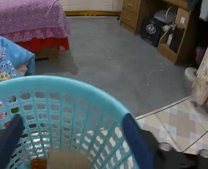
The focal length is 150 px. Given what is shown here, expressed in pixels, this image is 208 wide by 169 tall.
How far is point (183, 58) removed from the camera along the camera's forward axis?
142.0cm

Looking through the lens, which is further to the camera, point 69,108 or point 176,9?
point 176,9

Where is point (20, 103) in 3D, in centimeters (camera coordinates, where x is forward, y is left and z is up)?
(21.7, 13.1, -3.2)

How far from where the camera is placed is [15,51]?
1.419ft

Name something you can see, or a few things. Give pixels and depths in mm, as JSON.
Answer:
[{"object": "basket", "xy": [31, 87], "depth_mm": 213}]

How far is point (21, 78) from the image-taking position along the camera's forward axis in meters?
0.203

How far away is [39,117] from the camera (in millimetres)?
248

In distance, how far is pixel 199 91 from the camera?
0.914 metres

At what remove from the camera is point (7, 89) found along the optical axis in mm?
193

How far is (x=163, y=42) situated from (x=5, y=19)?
152.3 cm

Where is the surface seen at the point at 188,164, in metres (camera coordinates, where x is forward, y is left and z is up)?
(0.067, -0.049, -0.043)

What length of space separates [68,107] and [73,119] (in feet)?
0.078

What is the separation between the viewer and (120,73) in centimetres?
116.9

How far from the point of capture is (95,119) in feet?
0.739

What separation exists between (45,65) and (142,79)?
754 millimetres

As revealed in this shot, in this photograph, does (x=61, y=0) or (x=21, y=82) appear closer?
(x=21, y=82)

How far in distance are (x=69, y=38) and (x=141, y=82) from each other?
0.923m

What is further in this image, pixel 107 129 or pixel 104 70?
pixel 104 70
